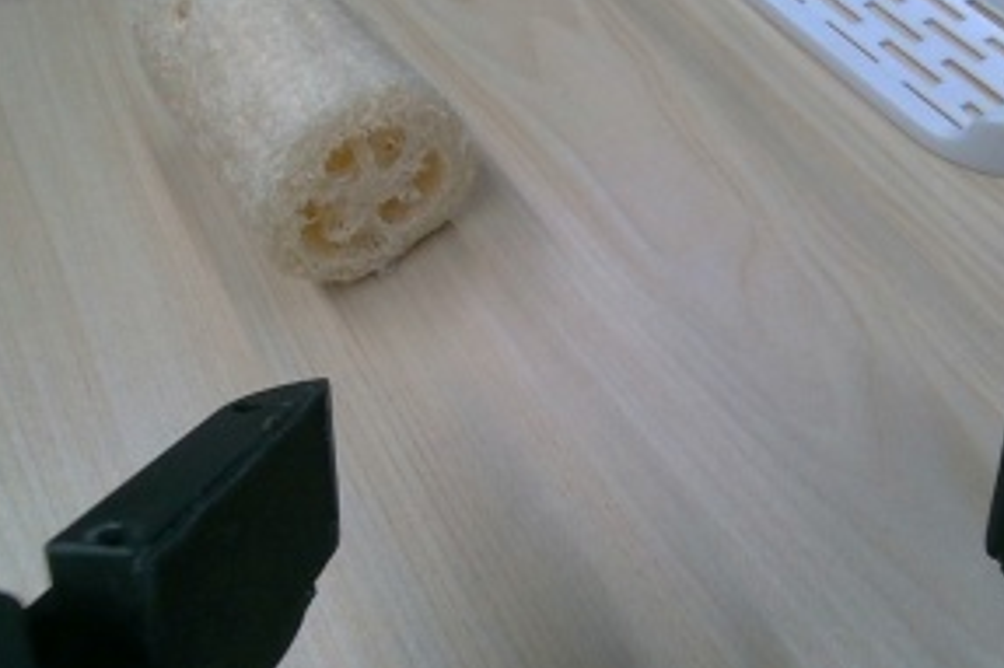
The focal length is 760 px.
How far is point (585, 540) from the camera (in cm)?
14.9
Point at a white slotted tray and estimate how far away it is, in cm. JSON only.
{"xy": [967, 36], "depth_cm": 22.0}
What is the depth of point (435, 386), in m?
0.166
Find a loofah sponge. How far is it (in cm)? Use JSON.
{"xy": [334, 138], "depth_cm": 14.2}
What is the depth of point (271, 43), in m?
0.151
